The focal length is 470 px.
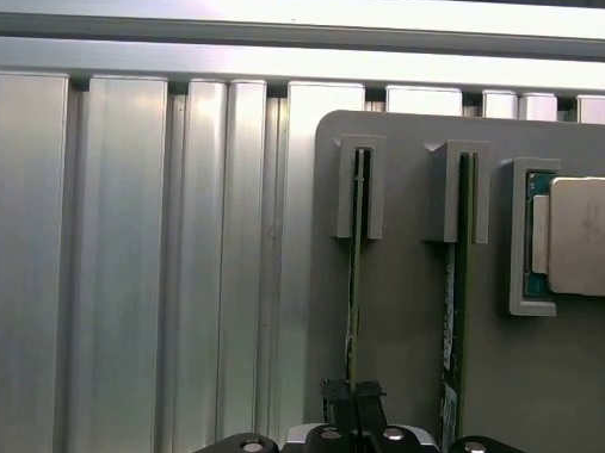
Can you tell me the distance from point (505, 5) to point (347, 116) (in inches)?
3.27

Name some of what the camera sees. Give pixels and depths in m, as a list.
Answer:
- ram (355, 289): 0.157 m

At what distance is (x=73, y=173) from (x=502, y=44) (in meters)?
0.18

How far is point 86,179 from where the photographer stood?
19.2cm

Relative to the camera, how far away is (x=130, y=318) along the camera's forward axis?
19.1 centimetres

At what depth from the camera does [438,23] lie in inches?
7.46

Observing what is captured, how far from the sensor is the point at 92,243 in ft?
0.63

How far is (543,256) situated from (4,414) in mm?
216

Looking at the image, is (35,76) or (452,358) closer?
(452,358)

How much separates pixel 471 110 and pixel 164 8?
13.3 centimetres

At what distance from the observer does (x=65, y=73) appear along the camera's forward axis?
19.3 cm

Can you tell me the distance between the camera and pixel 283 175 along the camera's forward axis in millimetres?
191

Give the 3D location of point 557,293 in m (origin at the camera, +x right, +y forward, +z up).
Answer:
(0.094, 0.167, -0.025)

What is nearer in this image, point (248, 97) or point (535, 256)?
point (535, 256)

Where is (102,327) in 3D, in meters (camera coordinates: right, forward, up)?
(-0.079, 0.191, -0.040)

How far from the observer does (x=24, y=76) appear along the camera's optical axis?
0.631ft

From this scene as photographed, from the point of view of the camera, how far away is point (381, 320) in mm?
179
